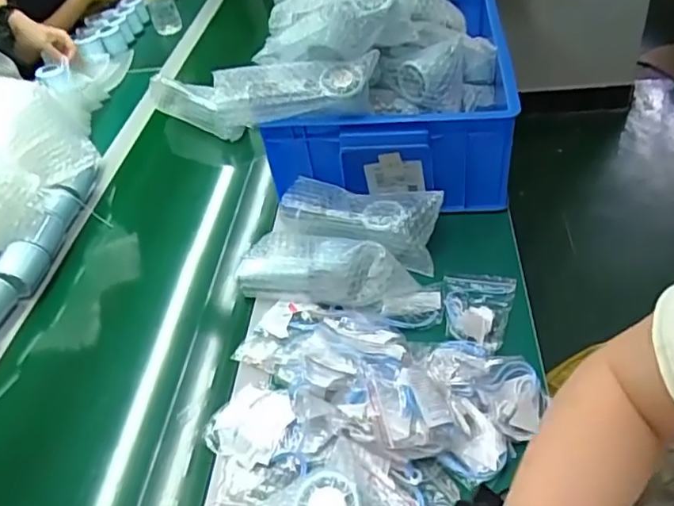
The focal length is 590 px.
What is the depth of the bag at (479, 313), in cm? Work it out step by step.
Opposite edges: (489, 275), (489, 352)
Real size ≈ 9.1 cm
Size in pixels = 352 - 275 = 77 px
Depth = focal length * real size / size in pixels = 590 * 9.1 / 77 = 69.7 cm
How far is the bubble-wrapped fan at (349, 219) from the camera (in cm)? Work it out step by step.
Opposite edges: (277, 213), (432, 233)
Real size ≈ 21.1 cm
Size in pixels = sqrt((432 - 277)^2 + (233 - 213)^2) = 156 px
Depth = focal length * real size / size in pixels = 590 * 21.1 / 156 = 79.8 cm
